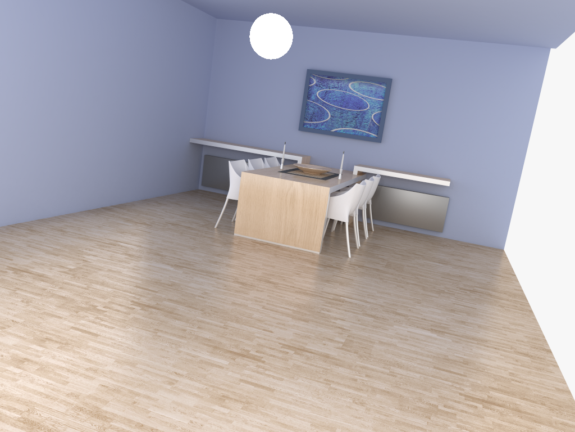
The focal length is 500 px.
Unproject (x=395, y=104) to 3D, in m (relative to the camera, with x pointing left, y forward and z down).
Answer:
(-1.53, 7.10, -1.58)

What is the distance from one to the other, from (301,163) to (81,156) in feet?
9.83

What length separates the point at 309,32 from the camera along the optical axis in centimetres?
733

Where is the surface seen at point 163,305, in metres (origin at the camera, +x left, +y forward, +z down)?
(0.85, 3.40, 0.61)

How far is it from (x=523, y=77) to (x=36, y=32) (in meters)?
5.75

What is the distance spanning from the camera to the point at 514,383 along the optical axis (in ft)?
9.86

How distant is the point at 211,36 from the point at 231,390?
642 cm

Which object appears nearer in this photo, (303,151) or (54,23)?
(54,23)

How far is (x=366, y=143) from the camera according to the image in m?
7.30

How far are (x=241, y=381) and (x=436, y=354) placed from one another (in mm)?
1374

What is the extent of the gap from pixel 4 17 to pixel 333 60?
436 centimetres

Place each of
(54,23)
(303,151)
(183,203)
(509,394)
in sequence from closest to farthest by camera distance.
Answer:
(509,394), (54,23), (183,203), (303,151)

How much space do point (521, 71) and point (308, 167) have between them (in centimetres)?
307

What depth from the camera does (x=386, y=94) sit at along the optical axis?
7.05 m

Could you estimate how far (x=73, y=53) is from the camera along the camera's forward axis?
16.7ft

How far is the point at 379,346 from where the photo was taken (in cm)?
324

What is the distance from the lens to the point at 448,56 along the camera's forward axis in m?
6.79

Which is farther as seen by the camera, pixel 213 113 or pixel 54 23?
pixel 213 113

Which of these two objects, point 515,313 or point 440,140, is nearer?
point 515,313

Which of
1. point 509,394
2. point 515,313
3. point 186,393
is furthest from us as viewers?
point 515,313

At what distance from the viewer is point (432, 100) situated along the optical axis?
693 centimetres

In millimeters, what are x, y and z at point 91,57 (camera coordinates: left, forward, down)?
(2100, 5345, -1697)

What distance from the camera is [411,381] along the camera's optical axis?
2.85 m
